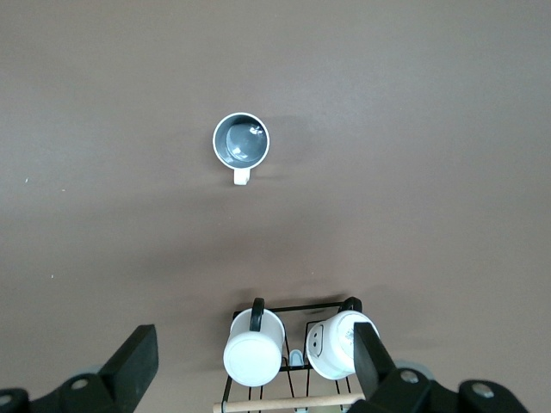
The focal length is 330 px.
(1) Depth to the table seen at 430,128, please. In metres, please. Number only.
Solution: 0.566
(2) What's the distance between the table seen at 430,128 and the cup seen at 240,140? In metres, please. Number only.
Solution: 0.325
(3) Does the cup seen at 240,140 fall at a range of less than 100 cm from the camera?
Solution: Yes.
